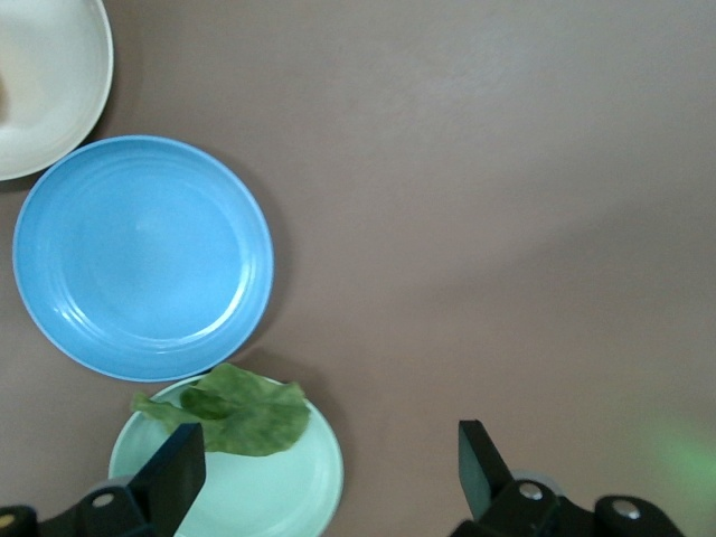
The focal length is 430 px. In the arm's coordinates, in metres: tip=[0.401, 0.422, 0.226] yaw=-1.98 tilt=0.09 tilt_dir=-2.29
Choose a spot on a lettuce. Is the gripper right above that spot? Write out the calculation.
Lettuce: pixel (236, 413)
Where the gripper would land: (324, 301)
Gap right in the picture ≈ -0.079 m
Gap up in the picture ≈ -0.092 m
Picture right, in the arm's axes = (cos(yaw), sin(yaw)) = (cos(-1.98), sin(-1.98)) = (-0.398, -0.917)
Picture up, in the arm's axes = (-sin(yaw), cos(yaw)) = (0.917, -0.398)
Move = gap right * picture right + gap up * picture up = -0.079 * (-0.398, -0.917) + (-0.092) * (0.917, -0.398) = (-0.053, 0.109) m
Goal = tip + move = (0.401, 0.422) + (-0.053, 0.109) = (0.348, 0.531) m
Length of the move = sqrt((-0.053)^2 + 0.109^2) = 0.121 m
Lined up (within 0.02 m)? 0.121 >= 0.02, so no
